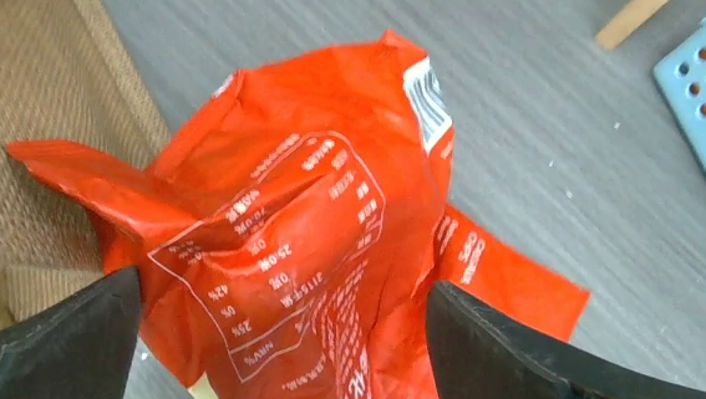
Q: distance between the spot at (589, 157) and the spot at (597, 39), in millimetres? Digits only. 89
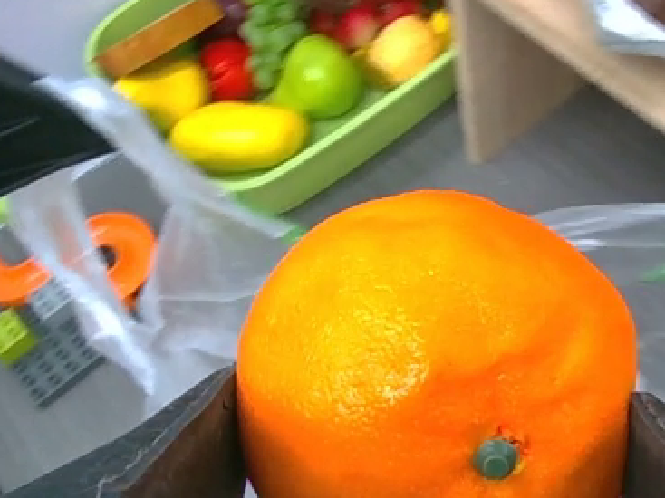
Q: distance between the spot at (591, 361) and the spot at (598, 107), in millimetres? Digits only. 644
